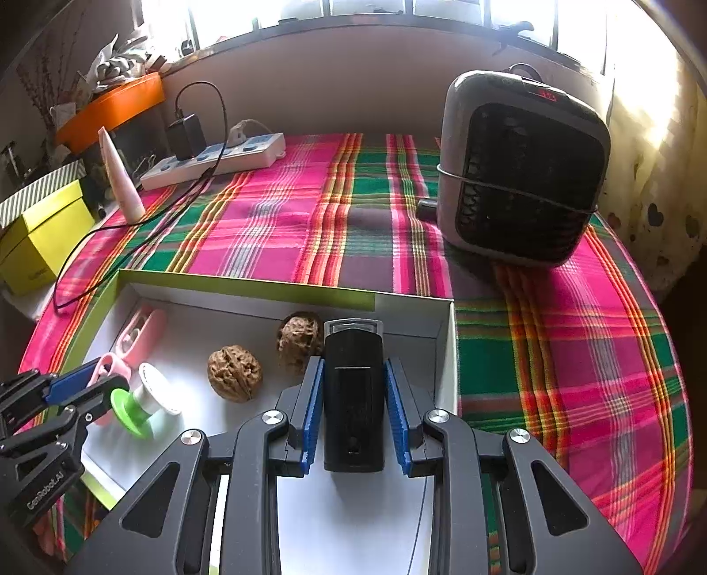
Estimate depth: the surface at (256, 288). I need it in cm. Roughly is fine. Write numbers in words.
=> fourteen centimetres
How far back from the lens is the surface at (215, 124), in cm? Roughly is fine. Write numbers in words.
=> forty-three centimetres
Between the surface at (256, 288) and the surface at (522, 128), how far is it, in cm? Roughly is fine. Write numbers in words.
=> seventeen centimetres
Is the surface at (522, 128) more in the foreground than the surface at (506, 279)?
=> yes
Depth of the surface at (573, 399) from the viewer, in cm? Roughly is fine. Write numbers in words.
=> eleven centimetres
